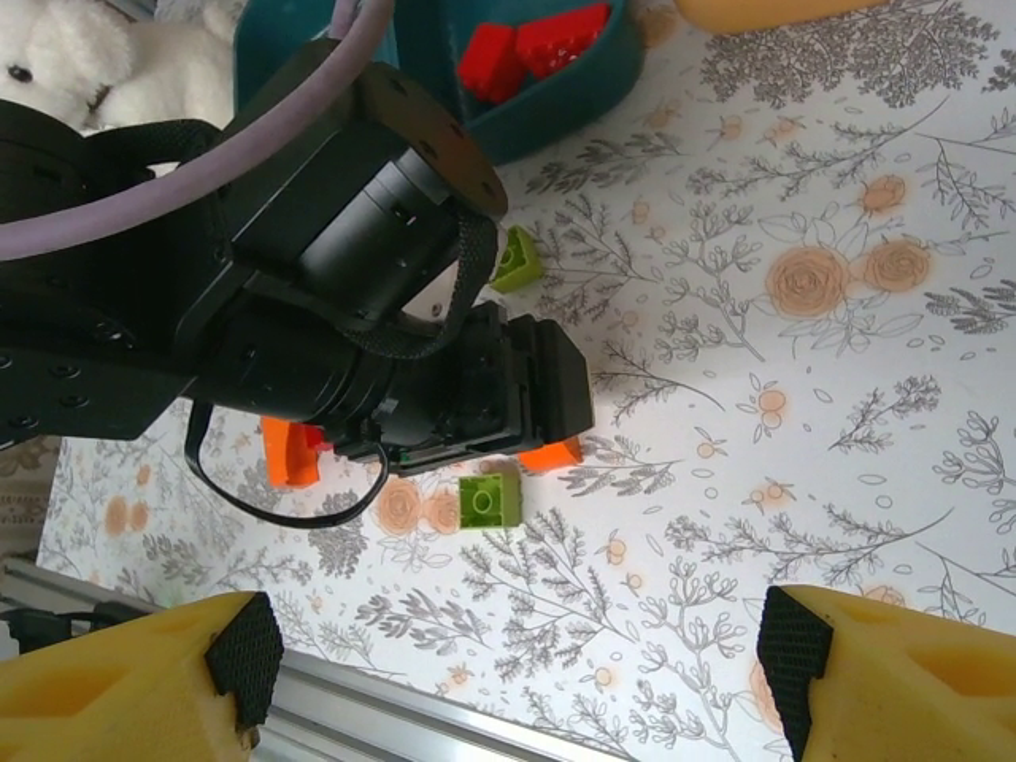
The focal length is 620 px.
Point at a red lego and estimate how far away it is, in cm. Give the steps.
Location: (492, 72)
Opposite edges: (477, 98), (512, 29)
Size in the image = √((512 - 477)² + (98 - 29)²) = 77 px
Physical size ≈ 5.0 cm
Depth = focal length × physical size / size in the image = 620 × 5.0 / 77 = 40.3 cm
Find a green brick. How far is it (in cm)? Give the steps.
Location: (488, 499)
Opposite edges: (461, 502), (520, 499)
Size in the image = √((520 - 461)² + (502 - 499)²) = 59 px
Physical size ≈ 3.7 cm
Depth = focal length × physical size / size in the image = 620 × 3.7 / 59 = 38.9 cm
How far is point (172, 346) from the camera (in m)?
0.167
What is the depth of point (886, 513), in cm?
28.6
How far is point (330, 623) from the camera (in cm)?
44.2
